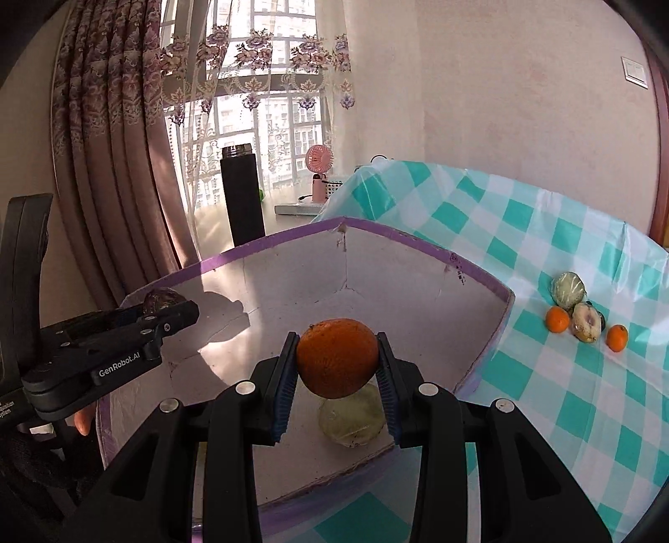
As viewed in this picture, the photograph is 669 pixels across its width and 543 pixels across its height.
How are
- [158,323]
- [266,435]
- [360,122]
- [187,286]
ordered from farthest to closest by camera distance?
[360,122] > [187,286] > [158,323] > [266,435]

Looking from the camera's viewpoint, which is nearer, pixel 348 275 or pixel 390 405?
pixel 390 405

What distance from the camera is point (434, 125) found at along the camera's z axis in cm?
70.5

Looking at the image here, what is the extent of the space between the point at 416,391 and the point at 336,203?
1.012ft

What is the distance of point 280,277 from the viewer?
1.080 ft

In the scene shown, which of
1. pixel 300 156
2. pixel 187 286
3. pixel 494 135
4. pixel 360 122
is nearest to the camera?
pixel 187 286

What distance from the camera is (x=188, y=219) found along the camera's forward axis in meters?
0.645

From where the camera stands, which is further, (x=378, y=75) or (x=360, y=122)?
(x=360, y=122)

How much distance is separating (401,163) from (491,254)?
207 mm

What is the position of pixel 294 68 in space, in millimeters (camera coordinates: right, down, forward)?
(-165, -832, 768)

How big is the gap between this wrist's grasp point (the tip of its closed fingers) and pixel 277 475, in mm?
149

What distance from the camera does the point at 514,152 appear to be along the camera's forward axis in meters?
0.649

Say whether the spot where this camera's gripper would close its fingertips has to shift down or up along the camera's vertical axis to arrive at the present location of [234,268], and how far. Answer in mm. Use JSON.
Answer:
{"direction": "up", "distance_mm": 47}

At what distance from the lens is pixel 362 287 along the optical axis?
36.8cm

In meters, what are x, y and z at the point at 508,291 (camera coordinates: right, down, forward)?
(0.142, 0.012, 0.179)

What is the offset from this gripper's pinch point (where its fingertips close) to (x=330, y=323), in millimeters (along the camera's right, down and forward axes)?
(-3, -17, -22)

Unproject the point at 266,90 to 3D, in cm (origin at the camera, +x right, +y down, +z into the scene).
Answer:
(-26.6, -71.4, 77.4)

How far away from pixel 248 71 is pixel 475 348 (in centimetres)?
104.8

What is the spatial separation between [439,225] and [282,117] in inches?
41.06

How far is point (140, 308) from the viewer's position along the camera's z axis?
16.4 centimetres

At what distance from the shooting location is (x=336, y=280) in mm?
380

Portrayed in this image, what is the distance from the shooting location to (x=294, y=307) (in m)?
0.358

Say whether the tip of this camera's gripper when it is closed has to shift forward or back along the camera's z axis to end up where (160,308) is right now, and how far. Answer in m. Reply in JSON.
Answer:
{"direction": "forward", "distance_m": 0.029}

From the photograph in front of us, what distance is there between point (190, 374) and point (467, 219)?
491 millimetres

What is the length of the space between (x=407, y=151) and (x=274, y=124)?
0.671 meters

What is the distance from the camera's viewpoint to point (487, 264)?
13.89 inches

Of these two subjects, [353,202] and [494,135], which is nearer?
[353,202]
